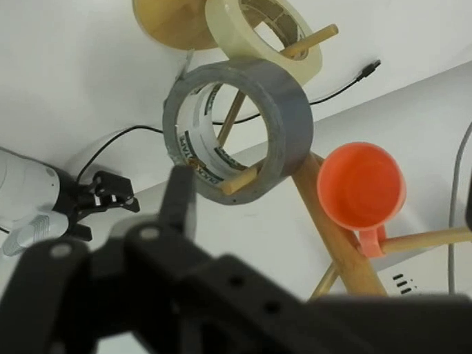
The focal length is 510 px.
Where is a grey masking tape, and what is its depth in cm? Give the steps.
Location: (256, 76)
Edge pixels: (196, 69), (280, 180)
Apparent size = sqrt((280 - 196)^2 + (180 - 69)^2) = 139 px
Real size: about 9.7 cm
Distance = focal length * real size / apparent size = 510 * 9.7 / 139 = 35.6 cm
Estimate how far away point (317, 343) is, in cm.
7.4
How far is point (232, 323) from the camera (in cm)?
8.3
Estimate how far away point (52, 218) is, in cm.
66.5
